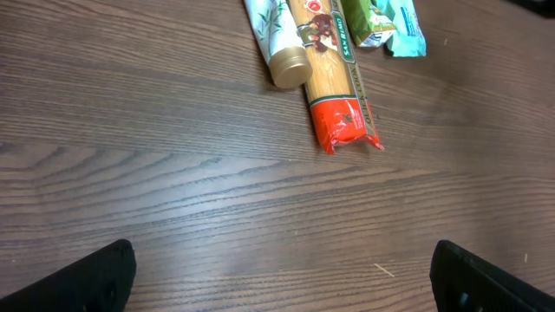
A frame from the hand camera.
(1) What's the distance from my viewpoint to point (409, 29)? In cm, please. Say it as you would aloud.
Solution: forty-three centimetres
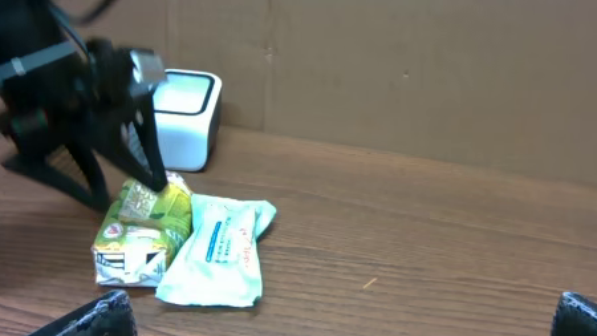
(2) What's the distance from my viewpoint to point (434, 258)? In cm, please. Say it as you would aloud.
Solution: forty-one centimetres
